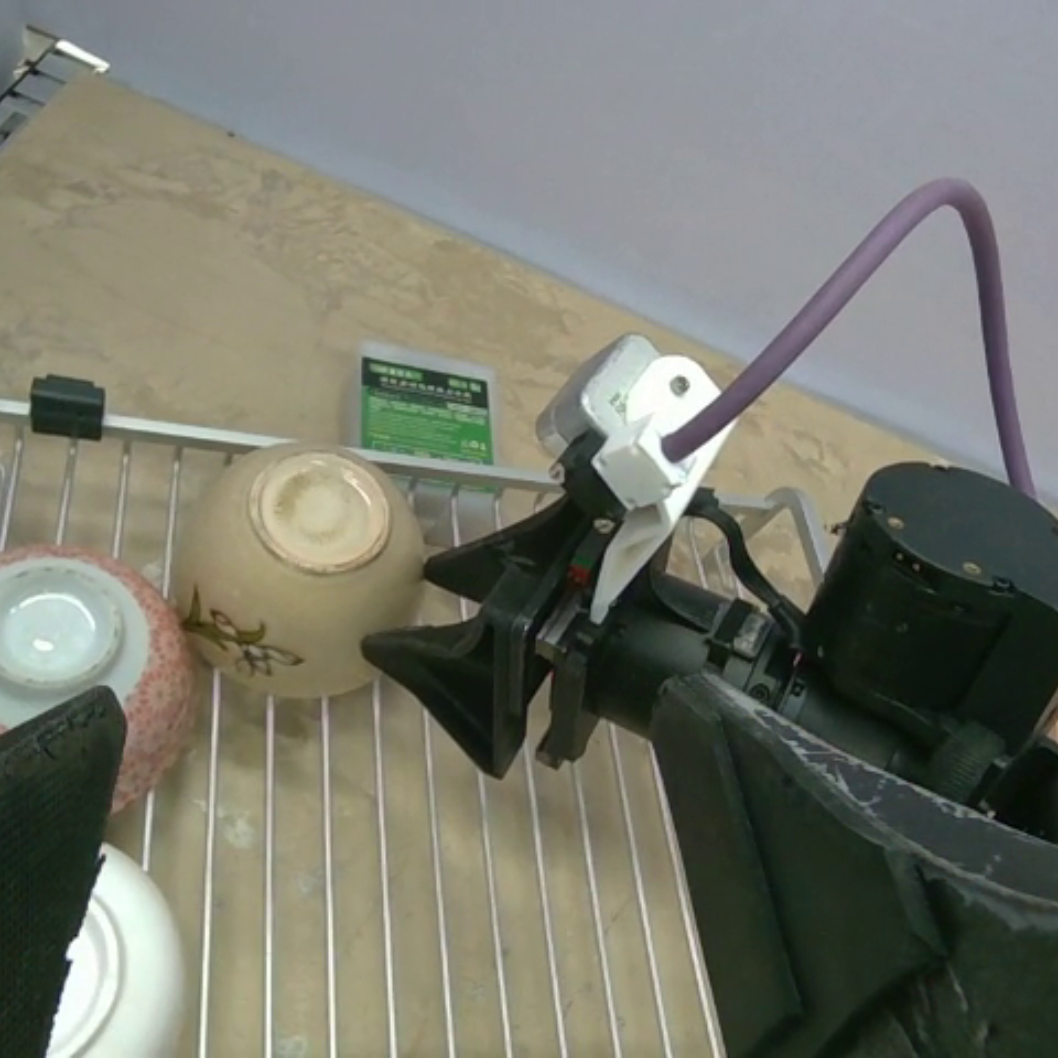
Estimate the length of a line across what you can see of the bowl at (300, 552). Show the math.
Actual size ~ 10.5 cm
Edges: (225, 672), (369, 465)
Size in the image = sqrt((369 - 225)**2 + (672 - 465)**2) = 252 px
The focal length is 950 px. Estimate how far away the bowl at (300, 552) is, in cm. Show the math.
Distance from the camera = focal length * actual size / size in the image = 950 * 10.5 / 252 = 39.6 cm
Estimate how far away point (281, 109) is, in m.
0.66
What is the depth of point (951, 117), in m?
0.57
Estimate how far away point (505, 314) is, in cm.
65.2
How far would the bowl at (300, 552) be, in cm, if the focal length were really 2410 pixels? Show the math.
Distance from the camera = focal length * actual size / size in the image = 2410 * 10.5 / 252 = 100.4 cm
